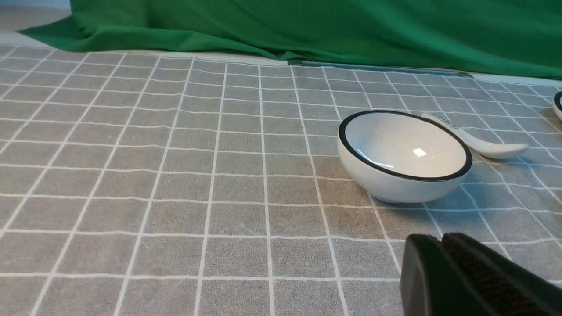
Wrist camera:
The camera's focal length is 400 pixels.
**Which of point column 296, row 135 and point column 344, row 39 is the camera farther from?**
Point column 344, row 39.

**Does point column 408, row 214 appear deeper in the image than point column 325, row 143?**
No.

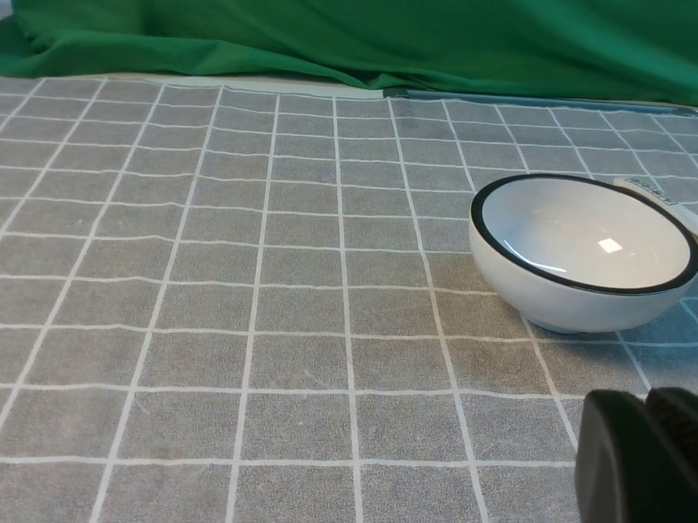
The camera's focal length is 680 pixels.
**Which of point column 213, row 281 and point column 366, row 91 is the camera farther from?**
Point column 366, row 91.

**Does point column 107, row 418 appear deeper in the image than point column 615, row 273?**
No.

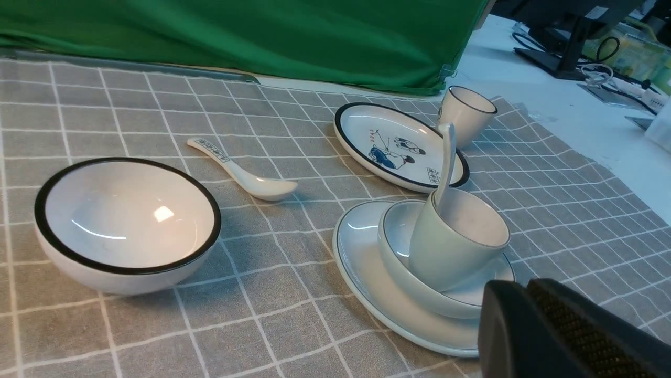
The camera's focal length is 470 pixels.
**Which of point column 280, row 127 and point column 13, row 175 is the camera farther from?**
Point column 280, row 127.

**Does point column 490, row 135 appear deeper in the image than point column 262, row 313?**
Yes.

